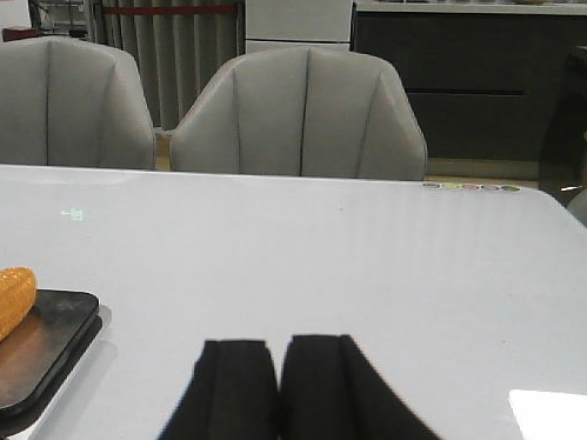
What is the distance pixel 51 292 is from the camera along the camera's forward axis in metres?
0.457

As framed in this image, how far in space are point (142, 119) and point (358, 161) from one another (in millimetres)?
421

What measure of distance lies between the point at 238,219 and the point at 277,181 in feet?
0.528

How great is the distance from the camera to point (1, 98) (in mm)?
1152

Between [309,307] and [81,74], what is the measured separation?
85.4 cm

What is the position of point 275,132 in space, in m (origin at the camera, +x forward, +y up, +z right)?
(1.167, 0.177, -0.036)

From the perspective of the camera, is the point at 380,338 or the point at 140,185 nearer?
the point at 380,338

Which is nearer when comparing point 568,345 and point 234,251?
point 568,345

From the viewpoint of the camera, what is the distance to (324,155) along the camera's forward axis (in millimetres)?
1158

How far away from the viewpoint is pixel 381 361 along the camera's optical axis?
45.4 centimetres

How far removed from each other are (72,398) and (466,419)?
0.269m

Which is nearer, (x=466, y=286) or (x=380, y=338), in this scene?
(x=380, y=338)

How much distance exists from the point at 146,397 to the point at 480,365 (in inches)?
9.95

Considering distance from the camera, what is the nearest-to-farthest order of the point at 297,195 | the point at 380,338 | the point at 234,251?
the point at 380,338 → the point at 234,251 → the point at 297,195

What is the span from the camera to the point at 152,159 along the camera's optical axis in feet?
3.573

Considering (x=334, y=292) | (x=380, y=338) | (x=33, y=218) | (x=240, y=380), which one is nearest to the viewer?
(x=240, y=380)

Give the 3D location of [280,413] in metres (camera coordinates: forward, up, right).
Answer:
(0.097, -0.033, -0.002)

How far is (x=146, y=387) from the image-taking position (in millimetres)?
410

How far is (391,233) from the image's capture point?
27.24 inches

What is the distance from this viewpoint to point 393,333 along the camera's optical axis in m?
0.492

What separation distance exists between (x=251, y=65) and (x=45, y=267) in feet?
2.298

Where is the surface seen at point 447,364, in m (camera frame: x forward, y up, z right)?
(0.456, -0.111, 0.119)

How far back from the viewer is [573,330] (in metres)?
0.509
